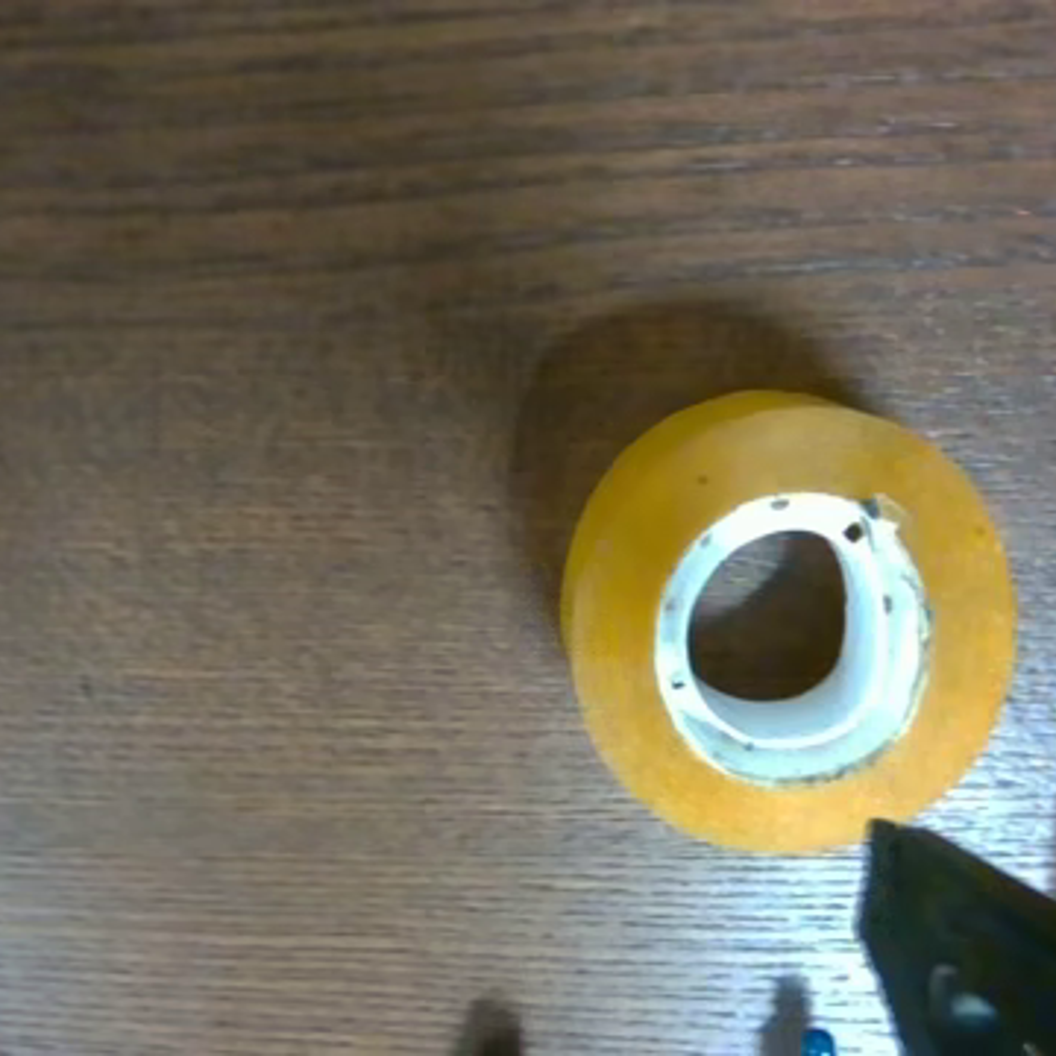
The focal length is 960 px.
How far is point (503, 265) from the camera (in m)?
0.125
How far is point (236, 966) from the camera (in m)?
0.157
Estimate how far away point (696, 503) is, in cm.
11.2
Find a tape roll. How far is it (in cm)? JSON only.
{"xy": [772, 775], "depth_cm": 12.1}
